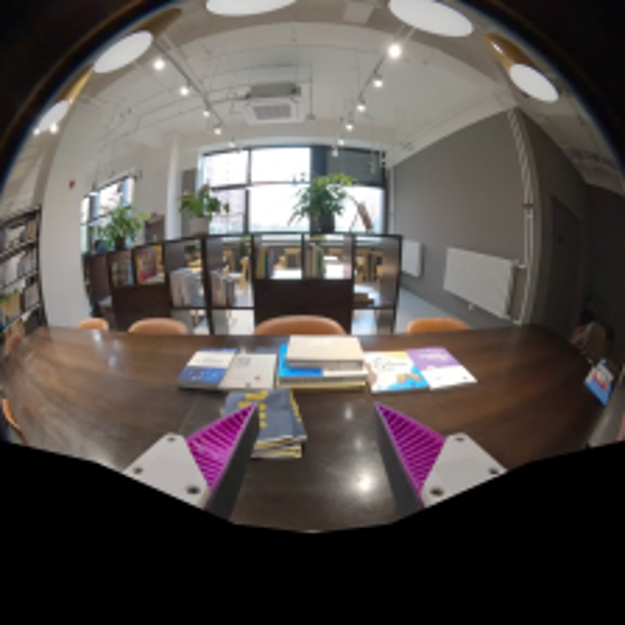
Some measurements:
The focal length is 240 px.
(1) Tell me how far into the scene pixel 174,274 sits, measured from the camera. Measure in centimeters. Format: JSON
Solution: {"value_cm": 175}
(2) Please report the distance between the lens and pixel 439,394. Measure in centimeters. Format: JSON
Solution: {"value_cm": 63}
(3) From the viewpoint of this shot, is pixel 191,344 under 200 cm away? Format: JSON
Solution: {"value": true}
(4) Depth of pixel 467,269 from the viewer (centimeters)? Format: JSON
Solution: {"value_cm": 289}
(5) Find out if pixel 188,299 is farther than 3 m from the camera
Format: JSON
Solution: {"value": false}
